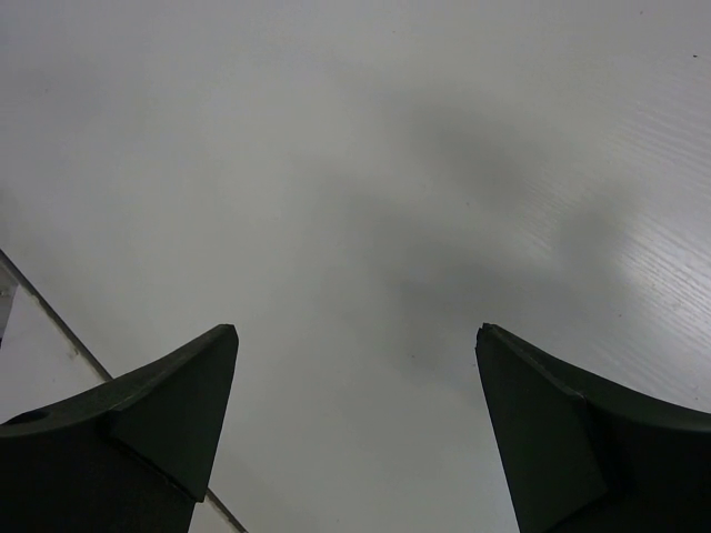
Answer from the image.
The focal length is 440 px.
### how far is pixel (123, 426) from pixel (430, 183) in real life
24 centimeters

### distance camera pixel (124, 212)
42 centimeters

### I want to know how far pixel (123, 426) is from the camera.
8 centimeters

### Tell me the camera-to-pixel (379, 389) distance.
31 centimeters

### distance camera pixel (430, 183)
28 centimeters

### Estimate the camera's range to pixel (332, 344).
33 centimeters

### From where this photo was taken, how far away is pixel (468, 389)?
28 centimeters

